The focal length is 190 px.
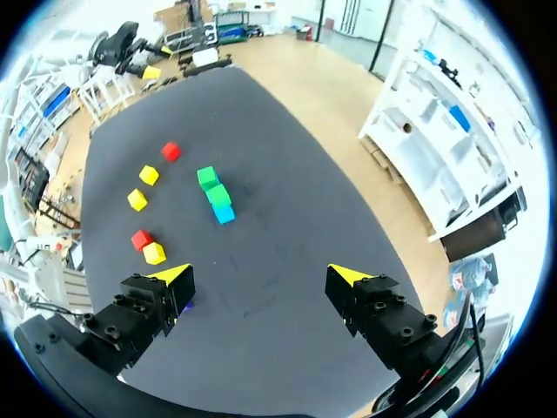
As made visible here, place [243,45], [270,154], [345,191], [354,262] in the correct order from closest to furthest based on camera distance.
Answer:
[354,262] < [345,191] < [270,154] < [243,45]

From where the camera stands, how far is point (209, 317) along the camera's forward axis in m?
0.264

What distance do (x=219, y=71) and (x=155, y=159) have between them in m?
0.477

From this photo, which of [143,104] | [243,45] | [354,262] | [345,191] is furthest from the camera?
[243,45]

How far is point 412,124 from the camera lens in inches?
37.76

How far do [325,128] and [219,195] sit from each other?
150.0 cm

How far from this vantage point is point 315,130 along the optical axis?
1.485 m

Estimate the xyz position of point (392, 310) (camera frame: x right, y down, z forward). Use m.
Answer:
(0.052, 0.044, 0.053)

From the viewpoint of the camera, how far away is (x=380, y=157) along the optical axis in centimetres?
131.8

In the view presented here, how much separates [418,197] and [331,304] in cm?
135.7

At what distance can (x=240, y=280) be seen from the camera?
29.6 centimetres

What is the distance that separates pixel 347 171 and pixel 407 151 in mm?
654

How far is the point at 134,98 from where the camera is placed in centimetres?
193.0

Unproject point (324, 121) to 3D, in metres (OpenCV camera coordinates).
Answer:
(0.540, -0.758, 1.542)

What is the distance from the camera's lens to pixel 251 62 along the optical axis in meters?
2.069

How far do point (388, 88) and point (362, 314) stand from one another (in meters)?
1.489

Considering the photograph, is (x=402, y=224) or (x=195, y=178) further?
(x=402, y=224)

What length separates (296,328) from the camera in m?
0.262

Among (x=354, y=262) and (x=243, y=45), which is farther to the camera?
(x=243, y=45)

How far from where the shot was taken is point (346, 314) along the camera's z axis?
76mm

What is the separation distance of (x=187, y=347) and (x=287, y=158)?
17.55 inches

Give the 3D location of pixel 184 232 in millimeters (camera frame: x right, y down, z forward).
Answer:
(-157, 58, 328)

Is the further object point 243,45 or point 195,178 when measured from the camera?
point 243,45
